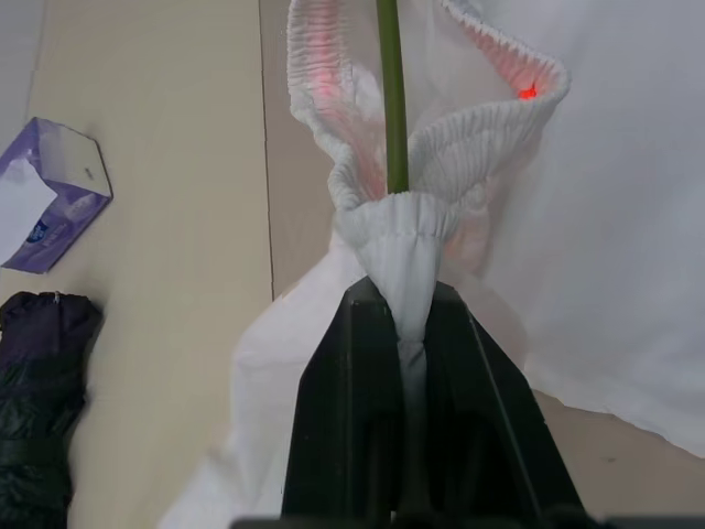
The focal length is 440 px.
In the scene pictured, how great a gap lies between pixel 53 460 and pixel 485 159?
38.8 cm

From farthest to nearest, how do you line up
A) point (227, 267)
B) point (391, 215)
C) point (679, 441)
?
point (227, 267), point (679, 441), point (391, 215)

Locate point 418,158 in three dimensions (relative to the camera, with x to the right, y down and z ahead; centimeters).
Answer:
(1.5, -2.4, 9.6)

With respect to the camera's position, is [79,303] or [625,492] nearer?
[625,492]

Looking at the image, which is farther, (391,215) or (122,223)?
(122,223)

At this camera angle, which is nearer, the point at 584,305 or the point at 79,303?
the point at 584,305

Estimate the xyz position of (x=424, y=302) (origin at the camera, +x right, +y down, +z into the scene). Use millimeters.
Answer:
(12, 6, 71)

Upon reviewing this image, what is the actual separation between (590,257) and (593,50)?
102 millimetres

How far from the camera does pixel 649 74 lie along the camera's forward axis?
193 millimetres

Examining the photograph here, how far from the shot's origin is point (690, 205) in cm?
17.2

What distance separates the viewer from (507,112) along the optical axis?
0.096 meters

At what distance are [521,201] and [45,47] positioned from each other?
66.9cm

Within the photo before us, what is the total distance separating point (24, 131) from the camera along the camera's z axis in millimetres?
398

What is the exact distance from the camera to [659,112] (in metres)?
0.185

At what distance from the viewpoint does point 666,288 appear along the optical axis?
17.1cm

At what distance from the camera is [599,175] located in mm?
188

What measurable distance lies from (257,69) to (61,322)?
0.254 meters

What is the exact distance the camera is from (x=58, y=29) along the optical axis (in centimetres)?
56.7

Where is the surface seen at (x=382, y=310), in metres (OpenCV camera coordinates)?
(0.005, 0.007, 0.071)

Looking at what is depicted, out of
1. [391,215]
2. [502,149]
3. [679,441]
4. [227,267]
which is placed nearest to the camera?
[391,215]

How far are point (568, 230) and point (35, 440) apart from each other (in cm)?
38.6

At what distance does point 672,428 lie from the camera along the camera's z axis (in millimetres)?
159

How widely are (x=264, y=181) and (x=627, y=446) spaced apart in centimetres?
25.9
